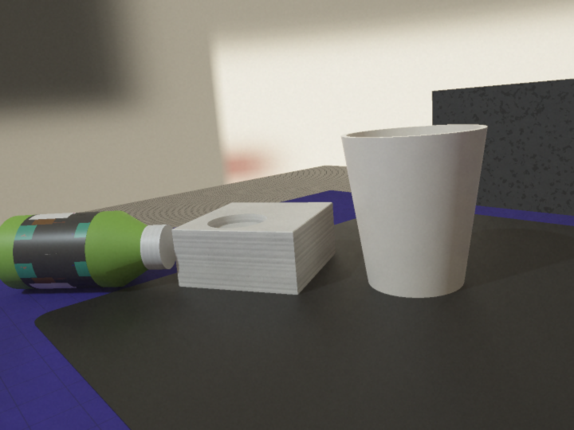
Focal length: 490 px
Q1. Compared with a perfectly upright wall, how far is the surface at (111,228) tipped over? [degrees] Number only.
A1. 42

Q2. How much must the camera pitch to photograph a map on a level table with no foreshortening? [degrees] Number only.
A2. 78

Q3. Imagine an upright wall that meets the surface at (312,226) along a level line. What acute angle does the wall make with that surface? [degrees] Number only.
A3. 0

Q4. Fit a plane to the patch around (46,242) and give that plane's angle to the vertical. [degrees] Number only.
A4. 29

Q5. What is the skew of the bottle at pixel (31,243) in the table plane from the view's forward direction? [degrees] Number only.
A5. 80

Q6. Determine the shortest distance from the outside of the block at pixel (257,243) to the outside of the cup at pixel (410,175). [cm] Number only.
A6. 3.1

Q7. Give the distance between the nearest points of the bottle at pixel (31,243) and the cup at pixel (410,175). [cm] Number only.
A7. 12.5

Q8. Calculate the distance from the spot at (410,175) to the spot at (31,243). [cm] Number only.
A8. 24.2

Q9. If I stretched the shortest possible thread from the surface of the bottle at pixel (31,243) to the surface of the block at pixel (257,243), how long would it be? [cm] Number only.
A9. 0.6

